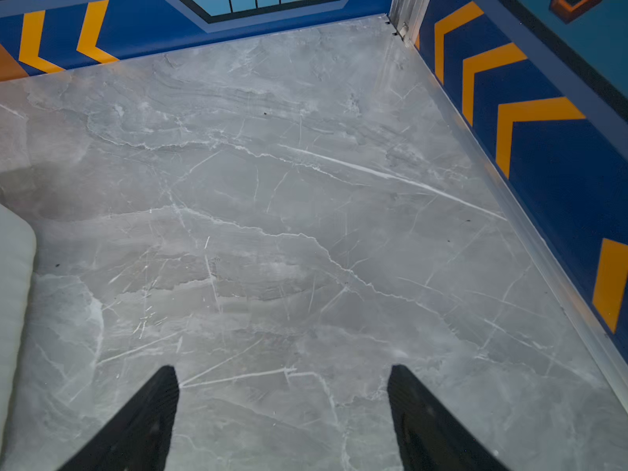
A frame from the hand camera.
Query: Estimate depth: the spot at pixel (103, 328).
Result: I'd say 204 mm.
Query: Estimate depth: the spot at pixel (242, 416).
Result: I'd say 187 mm.
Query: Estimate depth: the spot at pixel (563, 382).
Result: I'd say 208 mm.
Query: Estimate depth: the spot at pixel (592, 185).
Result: I'd say 262 mm.
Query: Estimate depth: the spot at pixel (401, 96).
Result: I'd say 329 mm.
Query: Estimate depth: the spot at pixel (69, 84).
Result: I'd say 322 mm.
